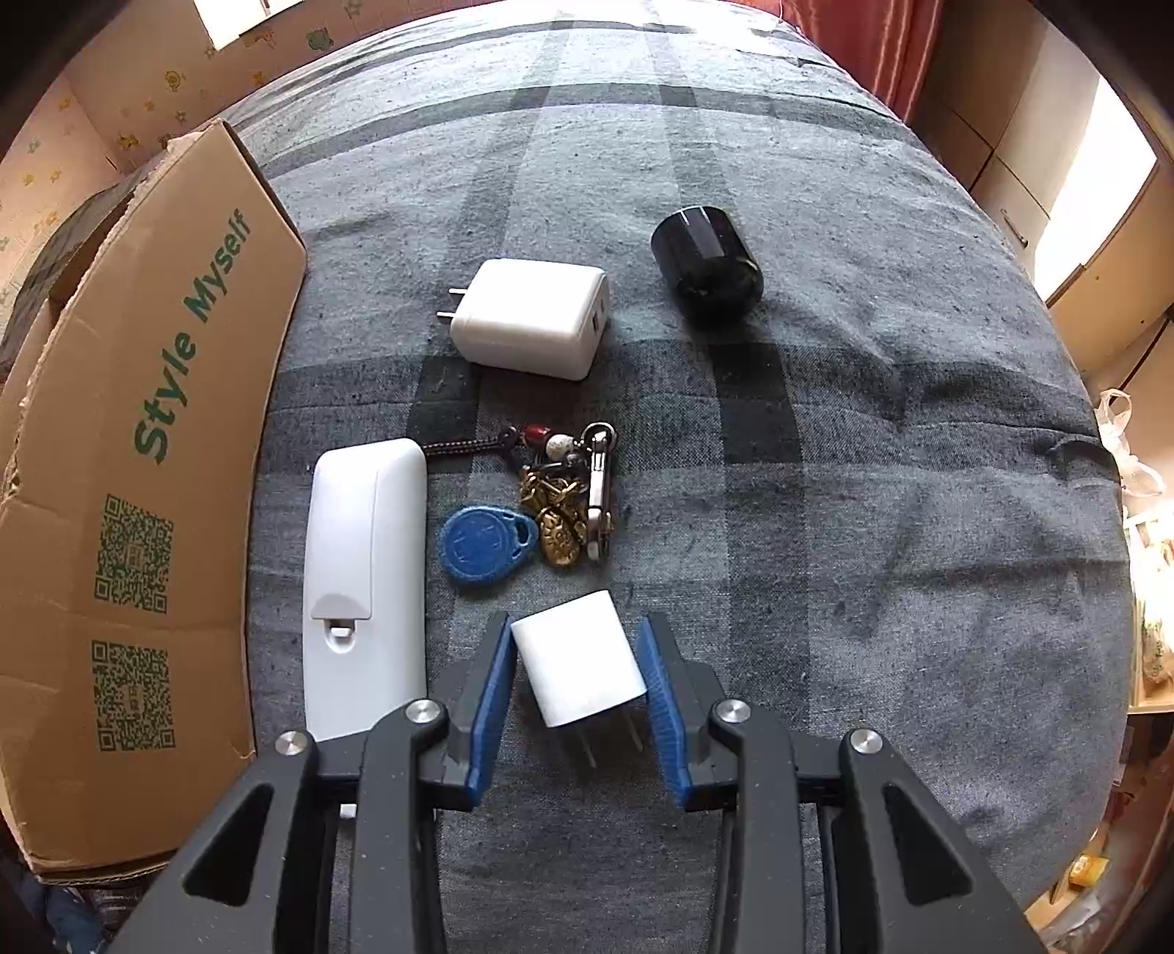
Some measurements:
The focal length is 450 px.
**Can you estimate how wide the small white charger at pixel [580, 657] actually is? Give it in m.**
about 0.026 metres

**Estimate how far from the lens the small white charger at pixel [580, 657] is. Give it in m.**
about 0.106 metres

